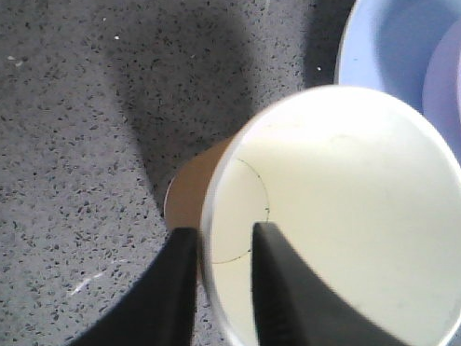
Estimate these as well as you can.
<question>left/right distance from the fingertips to the bowl at pixel [356, 177]</question>
<answer>right 0.052 metres</answer>
<question>Tell me whether the jaws would still fall short of the bowl at pixel [356, 177] once pushed 0.04 metres along their axis. (yes/no)</question>
<answer>yes</answer>
